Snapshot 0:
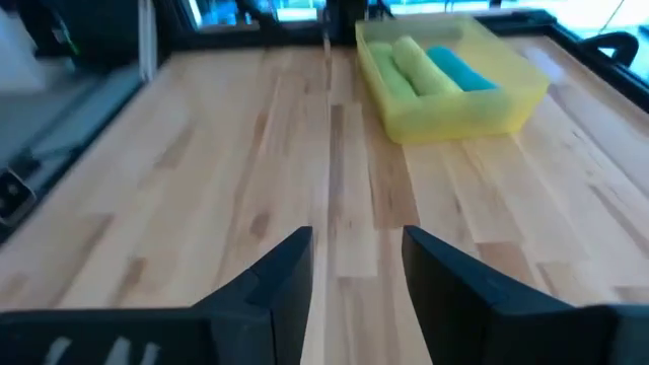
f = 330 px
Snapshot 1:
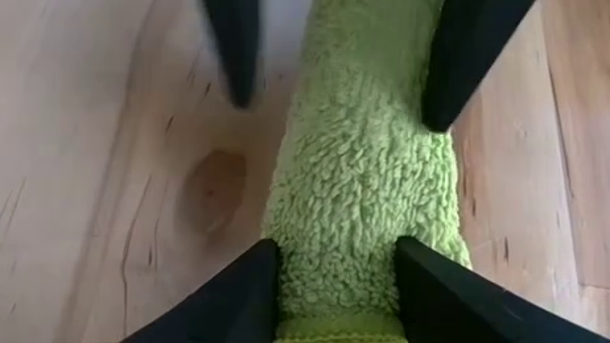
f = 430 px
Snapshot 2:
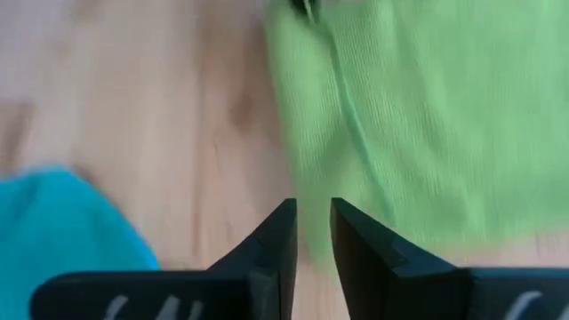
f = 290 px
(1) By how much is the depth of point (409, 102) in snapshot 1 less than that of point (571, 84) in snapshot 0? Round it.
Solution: 37 cm
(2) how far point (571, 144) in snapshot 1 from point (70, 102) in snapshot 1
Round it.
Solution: 14 cm
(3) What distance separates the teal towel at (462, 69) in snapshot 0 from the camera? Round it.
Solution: 44 cm
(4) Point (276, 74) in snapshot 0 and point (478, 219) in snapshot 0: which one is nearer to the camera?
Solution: point (478, 219) in snapshot 0
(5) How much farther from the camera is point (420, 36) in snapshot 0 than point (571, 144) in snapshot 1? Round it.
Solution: 41 cm
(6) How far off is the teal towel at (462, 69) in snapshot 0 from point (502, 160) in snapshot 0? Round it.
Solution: 14 cm
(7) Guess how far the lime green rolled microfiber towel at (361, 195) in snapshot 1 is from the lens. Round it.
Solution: 10 cm
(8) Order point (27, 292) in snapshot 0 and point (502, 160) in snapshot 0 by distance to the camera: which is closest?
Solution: point (27, 292) in snapshot 0
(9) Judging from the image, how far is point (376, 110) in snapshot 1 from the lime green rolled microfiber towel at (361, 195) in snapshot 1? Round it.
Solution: 2 cm
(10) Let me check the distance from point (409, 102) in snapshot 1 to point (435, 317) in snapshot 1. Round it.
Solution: 6 cm
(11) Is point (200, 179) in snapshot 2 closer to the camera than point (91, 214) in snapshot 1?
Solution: nope
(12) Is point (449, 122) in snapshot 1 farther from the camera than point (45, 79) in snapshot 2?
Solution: nope
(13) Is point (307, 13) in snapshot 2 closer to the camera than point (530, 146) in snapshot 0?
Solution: yep
